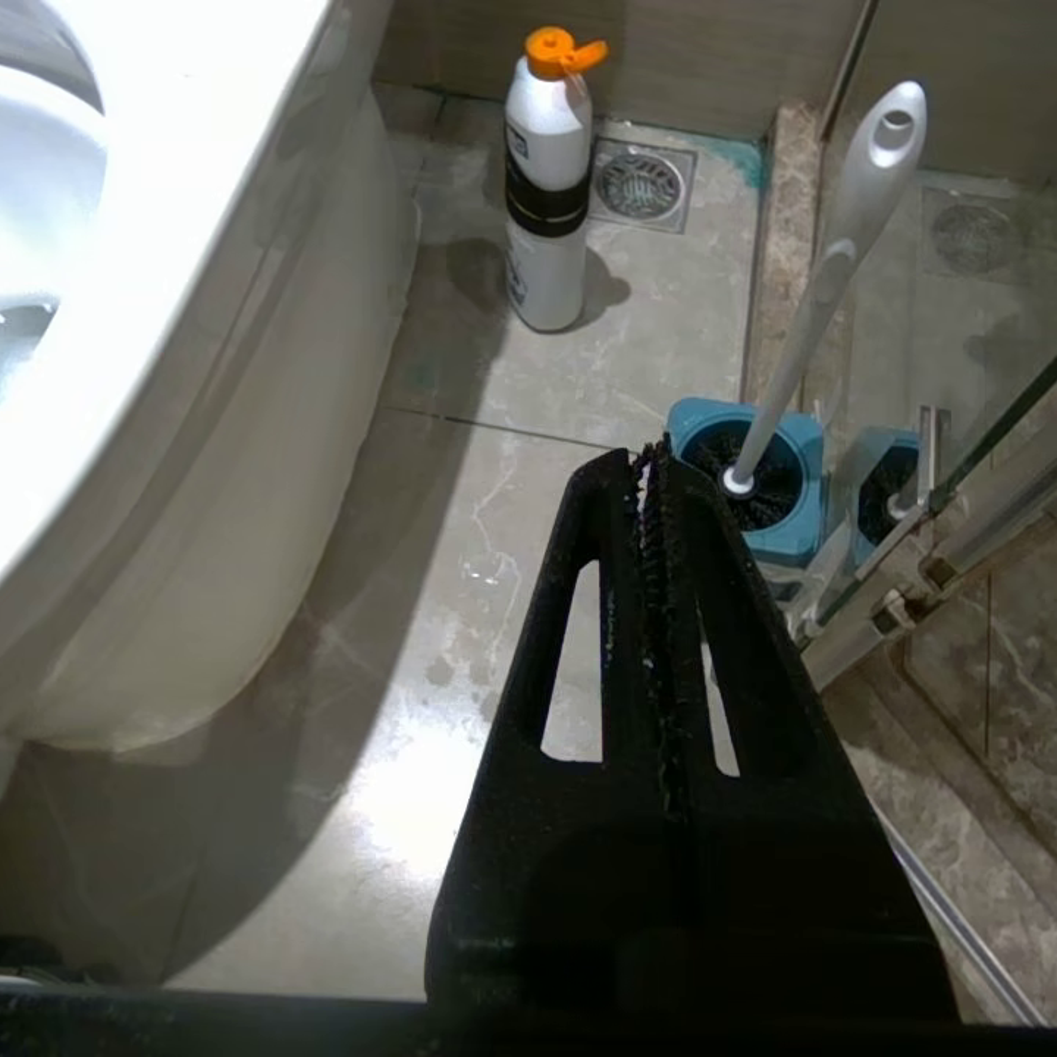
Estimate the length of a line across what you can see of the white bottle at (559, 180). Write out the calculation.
Real span ≈ 6.1 cm
Edge pixels: (506, 175), (589, 183)
Span in the image = √((589 - 506)² + (183 - 175)²) = 83 px
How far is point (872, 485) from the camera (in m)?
0.480
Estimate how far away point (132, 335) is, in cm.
35.4
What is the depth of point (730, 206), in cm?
90.3
